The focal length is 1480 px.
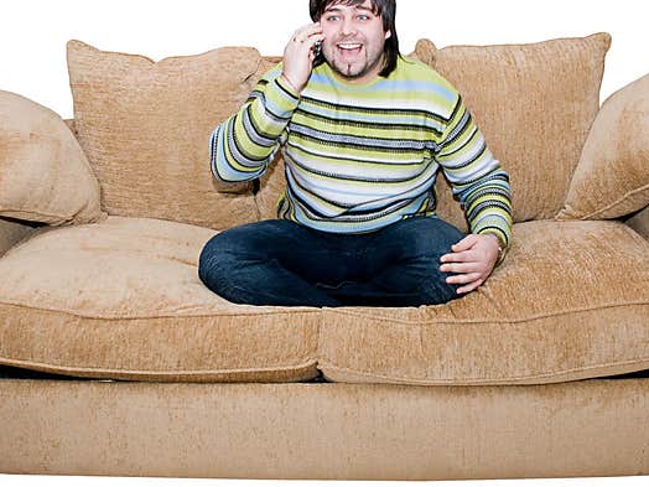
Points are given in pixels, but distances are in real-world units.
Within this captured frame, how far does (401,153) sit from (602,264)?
0.60 metres

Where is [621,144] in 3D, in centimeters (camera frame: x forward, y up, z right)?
(400, 27, 80)

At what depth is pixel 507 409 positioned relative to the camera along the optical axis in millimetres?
3608

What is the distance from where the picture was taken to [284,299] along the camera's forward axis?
3679 mm

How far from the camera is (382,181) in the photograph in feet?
12.7

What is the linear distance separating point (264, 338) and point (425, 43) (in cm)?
118

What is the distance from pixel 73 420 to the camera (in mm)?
3666

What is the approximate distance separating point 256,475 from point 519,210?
1.14 metres

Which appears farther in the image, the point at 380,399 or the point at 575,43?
the point at 575,43

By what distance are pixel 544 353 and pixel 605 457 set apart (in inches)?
13.5

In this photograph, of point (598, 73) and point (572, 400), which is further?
point (598, 73)

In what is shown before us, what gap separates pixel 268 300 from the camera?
145 inches

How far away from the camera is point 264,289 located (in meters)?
3.69

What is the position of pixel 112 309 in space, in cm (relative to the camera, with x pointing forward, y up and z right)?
(363, -16, -52)

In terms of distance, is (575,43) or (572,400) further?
(575,43)

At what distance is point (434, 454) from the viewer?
365 centimetres

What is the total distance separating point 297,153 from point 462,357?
0.75m

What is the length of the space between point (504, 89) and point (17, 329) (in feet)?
5.04

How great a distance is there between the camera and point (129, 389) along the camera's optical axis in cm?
364

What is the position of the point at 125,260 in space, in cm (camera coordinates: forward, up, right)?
(387, -5, -52)

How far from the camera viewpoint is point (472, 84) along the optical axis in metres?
4.21
